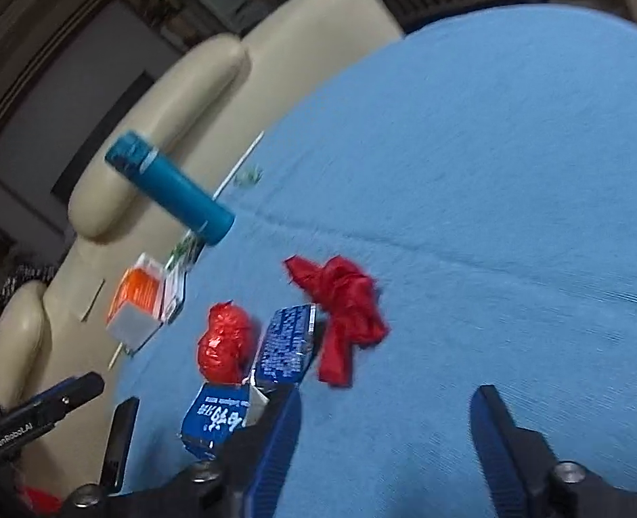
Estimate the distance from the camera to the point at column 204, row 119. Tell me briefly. 83.0 cm, roughly.
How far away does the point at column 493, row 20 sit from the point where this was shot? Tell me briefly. About 48.2 cm from the camera.
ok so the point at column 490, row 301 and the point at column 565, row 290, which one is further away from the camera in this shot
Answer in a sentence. The point at column 490, row 301 lies farther out.
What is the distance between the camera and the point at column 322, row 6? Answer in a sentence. It's about 85.9 cm away.
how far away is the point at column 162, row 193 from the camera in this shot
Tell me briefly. About 58.5 cm from the camera.
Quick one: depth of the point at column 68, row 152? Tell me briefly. Depth: 380.2 cm.
